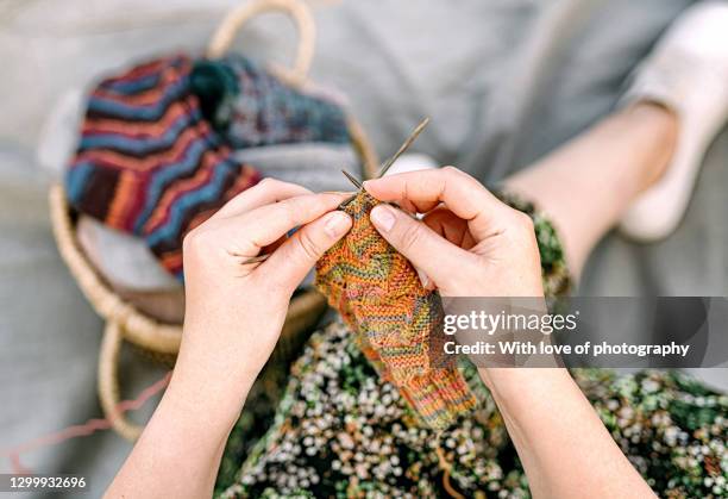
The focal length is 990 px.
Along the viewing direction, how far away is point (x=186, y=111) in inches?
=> The depth is 29.7 in.
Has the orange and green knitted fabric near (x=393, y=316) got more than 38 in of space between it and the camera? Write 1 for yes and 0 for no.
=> 0
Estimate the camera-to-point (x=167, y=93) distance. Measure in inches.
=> Its depth is about 29.8 in.
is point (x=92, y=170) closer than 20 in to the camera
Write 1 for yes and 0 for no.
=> 0
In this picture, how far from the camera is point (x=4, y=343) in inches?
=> It's about 34.1 in away.
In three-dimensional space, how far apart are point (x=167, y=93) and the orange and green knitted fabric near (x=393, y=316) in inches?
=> Around 11.0 in, point to point.
